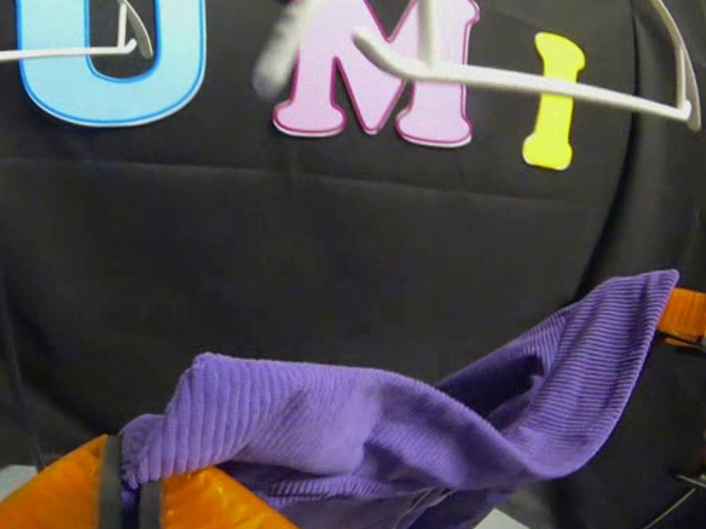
real distance pixel (134,475) to pixel (106,134) (cm): 60.5
pixel (134,475) observed depth (cm): 9.8
depth of pixel (106,134) (cm): 55.0
pixel (443,272) range from camera (cm): 78.1
3D dist pixel (198,235) to pixel (369,434) (cm): 57.5
